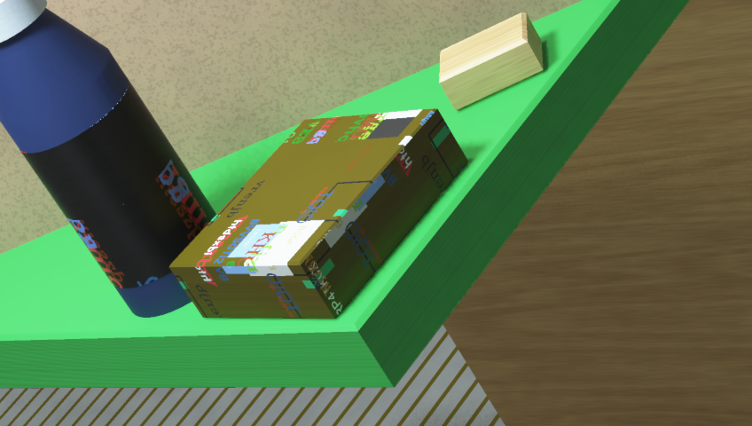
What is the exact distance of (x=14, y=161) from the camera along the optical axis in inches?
39.07

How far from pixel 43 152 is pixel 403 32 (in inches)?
6.69

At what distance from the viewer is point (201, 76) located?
962 mm

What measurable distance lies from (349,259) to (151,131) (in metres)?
0.103

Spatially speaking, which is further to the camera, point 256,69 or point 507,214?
point 256,69

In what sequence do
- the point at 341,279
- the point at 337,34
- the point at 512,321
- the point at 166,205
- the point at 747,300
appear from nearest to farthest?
the point at 341,279 < the point at 166,205 < the point at 337,34 < the point at 747,300 < the point at 512,321

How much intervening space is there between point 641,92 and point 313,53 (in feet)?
2.401

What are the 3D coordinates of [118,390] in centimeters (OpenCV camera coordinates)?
(-30.6, 21.1, 273.0)

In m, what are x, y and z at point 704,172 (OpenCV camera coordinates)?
(0.239, -0.029, 1.669)

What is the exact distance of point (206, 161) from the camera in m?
0.983

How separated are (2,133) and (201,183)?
9.1 centimetres

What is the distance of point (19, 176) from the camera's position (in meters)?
0.996

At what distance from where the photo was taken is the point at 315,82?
3.143ft

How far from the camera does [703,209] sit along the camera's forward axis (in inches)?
66.74

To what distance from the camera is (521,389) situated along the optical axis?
1.971 m

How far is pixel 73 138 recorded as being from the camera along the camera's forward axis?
847 mm

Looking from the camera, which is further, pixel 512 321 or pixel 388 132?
pixel 512 321
